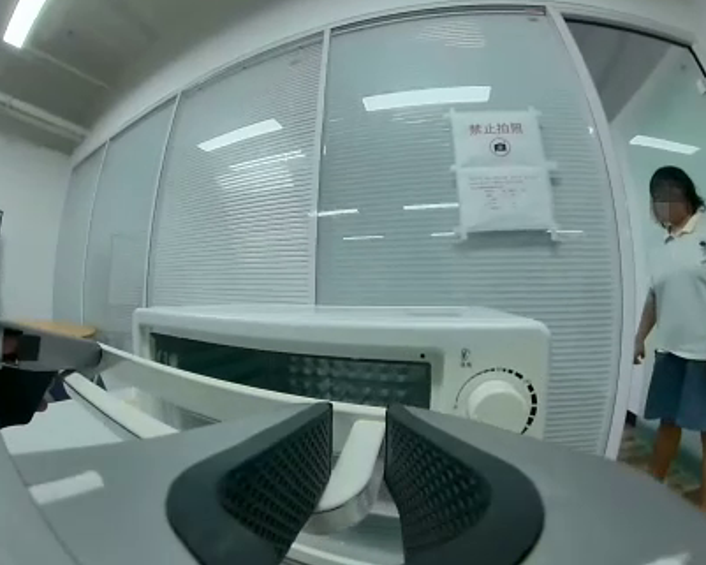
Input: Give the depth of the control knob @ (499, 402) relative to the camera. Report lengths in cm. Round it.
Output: 14 cm
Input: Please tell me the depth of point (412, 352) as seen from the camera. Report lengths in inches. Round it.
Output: 7 in
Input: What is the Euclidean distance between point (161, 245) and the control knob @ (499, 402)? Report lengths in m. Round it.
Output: 1.63 m
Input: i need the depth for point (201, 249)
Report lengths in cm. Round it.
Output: 115 cm
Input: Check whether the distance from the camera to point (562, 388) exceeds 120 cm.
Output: no
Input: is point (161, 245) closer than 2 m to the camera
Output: yes
